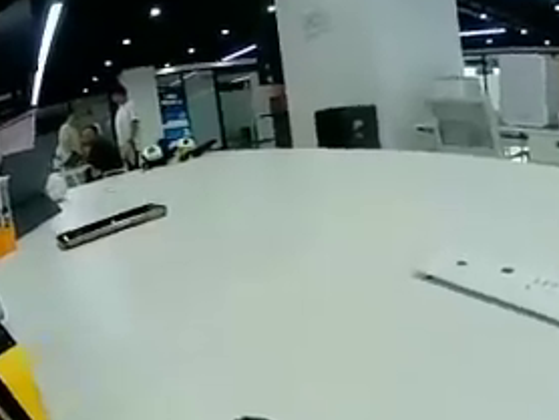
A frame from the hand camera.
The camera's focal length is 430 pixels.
### Estimate the real-world distance between the surface at (117,308) and the surface at (375,97). Answer in meters.
2.59

### What's the front-to-back distance from the surface at (525,207) to the surface at (519,187), relative to the camera? Answer in meters.
0.10

### Please tell me the depth of the surface at (375,97) as seen from the camera. Answer in meters.
2.65

### The surface at (405,19) — depth? Answer in meters.
2.66

### The surface at (423,3) or the surface at (222,25), farther from camera?
surface at (222,25)

